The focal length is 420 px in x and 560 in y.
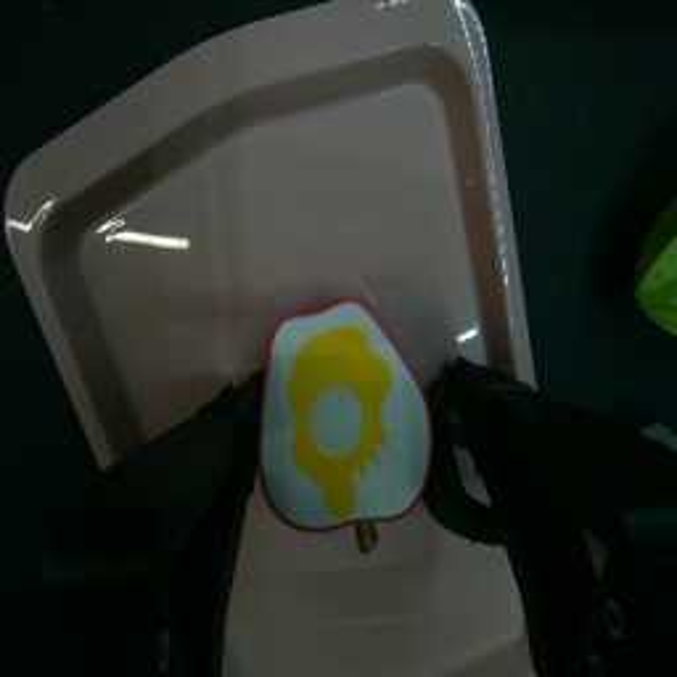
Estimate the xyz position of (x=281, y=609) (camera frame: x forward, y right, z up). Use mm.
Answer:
(176, -25, -87)

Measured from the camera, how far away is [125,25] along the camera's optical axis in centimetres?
13.0

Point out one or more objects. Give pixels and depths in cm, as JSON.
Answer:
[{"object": "pink tray", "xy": [186, 226], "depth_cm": 14.0}]

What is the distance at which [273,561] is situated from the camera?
6.74 inches

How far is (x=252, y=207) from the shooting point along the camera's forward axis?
142 millimetres

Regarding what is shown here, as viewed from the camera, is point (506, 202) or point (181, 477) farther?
point (506, 202)

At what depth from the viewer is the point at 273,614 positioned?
0.176 m

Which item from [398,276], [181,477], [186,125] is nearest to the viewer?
[181,477]

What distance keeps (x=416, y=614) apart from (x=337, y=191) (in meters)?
0.140

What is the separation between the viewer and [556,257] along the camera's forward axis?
0.159 m

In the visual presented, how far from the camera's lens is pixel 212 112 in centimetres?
12.3

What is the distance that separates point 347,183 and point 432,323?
50 millimetres

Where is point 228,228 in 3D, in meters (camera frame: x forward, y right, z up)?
(0.143, -0.038, 0.028)

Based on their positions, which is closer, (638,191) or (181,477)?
(181,477)

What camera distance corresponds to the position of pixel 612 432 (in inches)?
3.56

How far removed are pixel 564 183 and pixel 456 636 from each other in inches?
5.99

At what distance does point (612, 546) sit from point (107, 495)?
0.306 feet

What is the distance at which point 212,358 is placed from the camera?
0.489 ft
